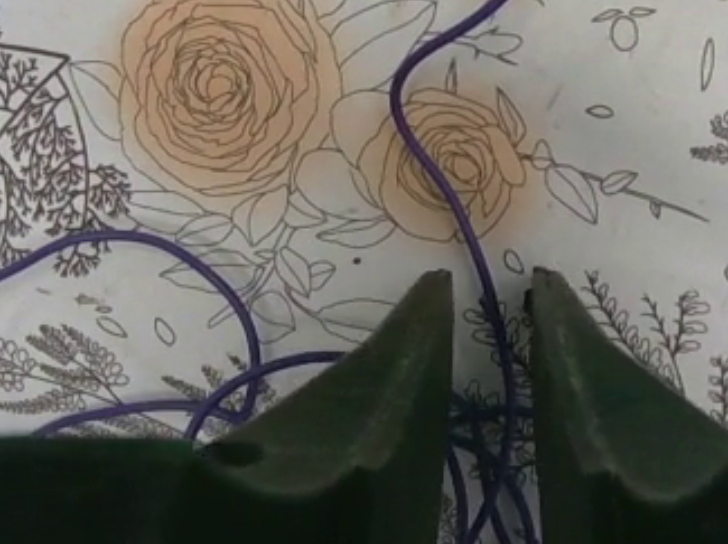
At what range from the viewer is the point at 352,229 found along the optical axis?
0.515 ft

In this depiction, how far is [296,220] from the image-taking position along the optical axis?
15.9 centimetres

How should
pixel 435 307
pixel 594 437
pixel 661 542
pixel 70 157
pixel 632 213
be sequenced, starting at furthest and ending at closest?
pixel 70 157, pixel 632 213, pixel 435 307, pixel 594 437, pixel 661 542

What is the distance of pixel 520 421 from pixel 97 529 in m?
0.129

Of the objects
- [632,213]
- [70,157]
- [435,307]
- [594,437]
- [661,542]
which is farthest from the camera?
[70,157]

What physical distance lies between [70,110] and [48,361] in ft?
0.156

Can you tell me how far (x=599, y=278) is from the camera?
0.487 ft

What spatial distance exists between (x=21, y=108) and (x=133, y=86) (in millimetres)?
22

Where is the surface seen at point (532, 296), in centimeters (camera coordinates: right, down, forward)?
(2.6, 0.4, 13.7)

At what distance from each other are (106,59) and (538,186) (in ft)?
0.262

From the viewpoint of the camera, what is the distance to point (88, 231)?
16.8 cm

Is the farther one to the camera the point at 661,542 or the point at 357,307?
the point at 357,307

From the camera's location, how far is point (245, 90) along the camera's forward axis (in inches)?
6.14

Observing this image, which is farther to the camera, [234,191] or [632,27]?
[234,191]

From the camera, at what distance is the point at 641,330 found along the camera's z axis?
0.487 feet

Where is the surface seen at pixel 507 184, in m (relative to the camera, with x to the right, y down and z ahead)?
(0.024, -0.015, 0.148)

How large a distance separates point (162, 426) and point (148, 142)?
0.174ft

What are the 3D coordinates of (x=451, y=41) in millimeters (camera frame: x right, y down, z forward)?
(15, -39, 145)

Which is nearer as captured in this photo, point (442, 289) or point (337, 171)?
point (442, 289)

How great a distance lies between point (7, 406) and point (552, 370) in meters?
0.122

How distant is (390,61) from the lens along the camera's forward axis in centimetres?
14.9

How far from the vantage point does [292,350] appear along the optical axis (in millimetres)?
165

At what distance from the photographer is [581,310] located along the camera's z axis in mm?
118
